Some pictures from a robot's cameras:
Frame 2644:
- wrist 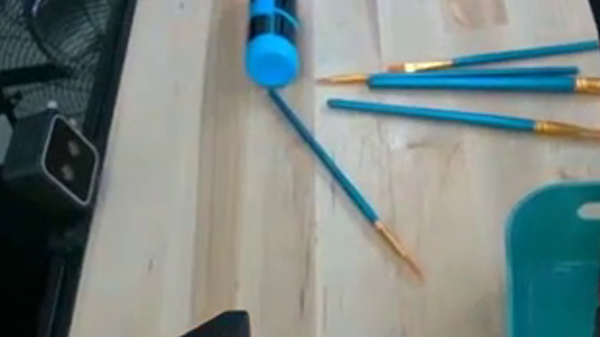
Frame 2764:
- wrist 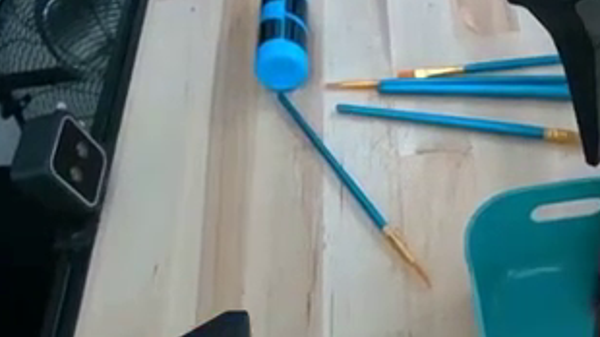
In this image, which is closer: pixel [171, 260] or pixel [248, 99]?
Pixel [171, 260].
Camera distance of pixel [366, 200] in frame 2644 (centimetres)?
36.2 centimeters.
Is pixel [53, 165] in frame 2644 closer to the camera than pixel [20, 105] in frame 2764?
Yes.
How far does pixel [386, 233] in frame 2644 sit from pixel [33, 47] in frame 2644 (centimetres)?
103.6 centimeters.
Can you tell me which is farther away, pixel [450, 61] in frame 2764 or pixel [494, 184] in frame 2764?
Pixel [450, 61] in frame 2764.
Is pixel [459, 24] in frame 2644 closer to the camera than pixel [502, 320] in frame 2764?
No.
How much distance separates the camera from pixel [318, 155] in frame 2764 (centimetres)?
39.1 centimeters.
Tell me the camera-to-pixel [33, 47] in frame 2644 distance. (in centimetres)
120.8 centimeters.
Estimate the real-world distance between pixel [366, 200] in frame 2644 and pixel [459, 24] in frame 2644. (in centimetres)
14.9 centimeters.
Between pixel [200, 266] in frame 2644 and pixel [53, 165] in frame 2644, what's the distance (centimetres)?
9.9 centimeters.
